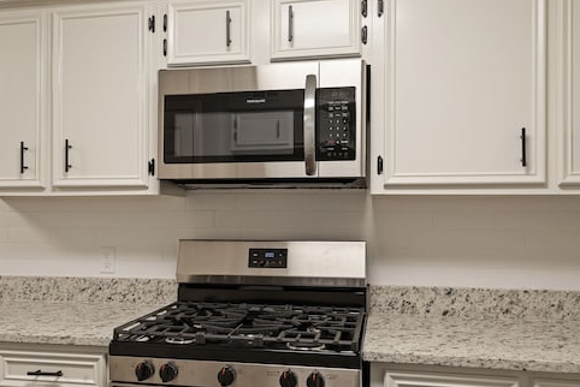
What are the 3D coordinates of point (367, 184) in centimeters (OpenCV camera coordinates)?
(30, -3, 220)

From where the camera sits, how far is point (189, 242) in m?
2.40

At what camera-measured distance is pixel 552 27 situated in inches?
77.3

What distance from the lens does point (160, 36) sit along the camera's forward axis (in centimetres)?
220

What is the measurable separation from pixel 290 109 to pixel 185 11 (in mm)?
574

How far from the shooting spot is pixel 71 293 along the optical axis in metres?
2.55

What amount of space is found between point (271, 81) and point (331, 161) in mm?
373

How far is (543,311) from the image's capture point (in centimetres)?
221

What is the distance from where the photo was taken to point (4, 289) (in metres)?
2.60

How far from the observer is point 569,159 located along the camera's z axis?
1.94 metres

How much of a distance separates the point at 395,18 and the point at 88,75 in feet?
3.93

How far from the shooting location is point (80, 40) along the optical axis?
88.4 inches

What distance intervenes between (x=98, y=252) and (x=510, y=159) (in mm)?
1774

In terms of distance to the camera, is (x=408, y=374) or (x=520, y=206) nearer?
(x=408, y=374)

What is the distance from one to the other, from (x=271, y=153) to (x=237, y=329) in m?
0.65

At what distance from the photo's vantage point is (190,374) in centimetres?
173

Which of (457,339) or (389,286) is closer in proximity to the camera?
(457,339)

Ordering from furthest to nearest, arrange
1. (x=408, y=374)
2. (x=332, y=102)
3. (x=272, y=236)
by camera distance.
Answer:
(x=272, y=236), (x=332, y=102), (x=408, y=374)

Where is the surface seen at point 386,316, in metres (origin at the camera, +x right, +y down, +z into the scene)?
(0.38, 0.48, 2.23)

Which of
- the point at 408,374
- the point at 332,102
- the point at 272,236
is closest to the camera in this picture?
the point at 408,374

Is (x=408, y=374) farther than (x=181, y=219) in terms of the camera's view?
No

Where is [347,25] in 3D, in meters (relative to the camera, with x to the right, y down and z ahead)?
(0.21, -0.61, 2.08)

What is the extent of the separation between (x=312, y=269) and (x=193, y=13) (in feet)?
3.62
